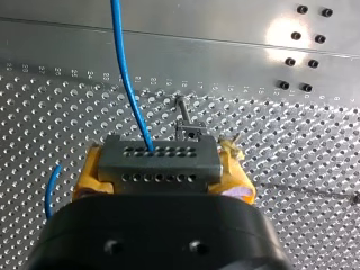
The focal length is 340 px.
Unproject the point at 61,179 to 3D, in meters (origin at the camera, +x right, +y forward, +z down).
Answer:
(-0.168, 0.470, 0.063)

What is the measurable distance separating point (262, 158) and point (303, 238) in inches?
6.12

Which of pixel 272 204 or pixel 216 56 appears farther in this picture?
pixel 272 204

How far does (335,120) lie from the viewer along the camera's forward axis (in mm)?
471

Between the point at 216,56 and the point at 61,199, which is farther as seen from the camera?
the point at 61,199

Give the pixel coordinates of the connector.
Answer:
(157,161)

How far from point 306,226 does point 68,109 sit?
0.391 meters

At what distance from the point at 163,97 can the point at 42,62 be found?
157 mm

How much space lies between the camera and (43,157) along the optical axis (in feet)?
1.500

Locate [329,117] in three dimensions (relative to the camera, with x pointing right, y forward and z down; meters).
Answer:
(0.199, 0.469, -0.023)

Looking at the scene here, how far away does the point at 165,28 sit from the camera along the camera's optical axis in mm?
412

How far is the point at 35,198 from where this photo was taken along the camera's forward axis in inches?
18.82

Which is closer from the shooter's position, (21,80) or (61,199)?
(21,80)

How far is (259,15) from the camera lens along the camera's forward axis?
0.416m

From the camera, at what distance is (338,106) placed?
1.522ft

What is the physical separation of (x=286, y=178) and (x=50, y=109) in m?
0.342

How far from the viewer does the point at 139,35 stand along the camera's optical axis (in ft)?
1.353

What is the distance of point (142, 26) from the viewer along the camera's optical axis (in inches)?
16.11
